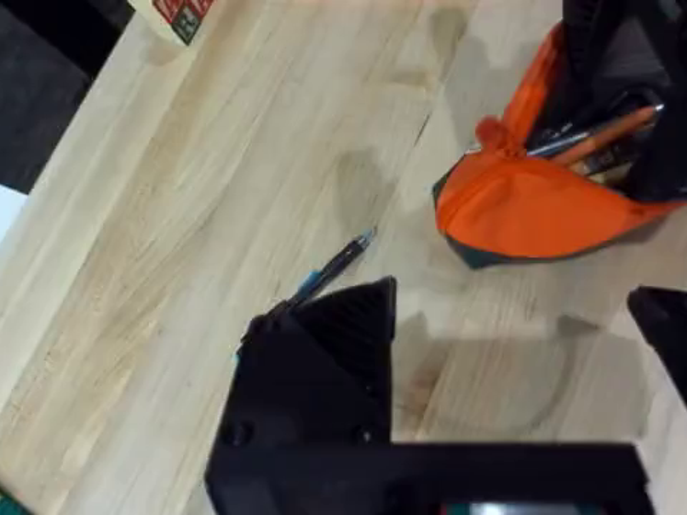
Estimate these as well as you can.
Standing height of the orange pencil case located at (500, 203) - 3.8 in
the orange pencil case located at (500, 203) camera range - 13.1 in
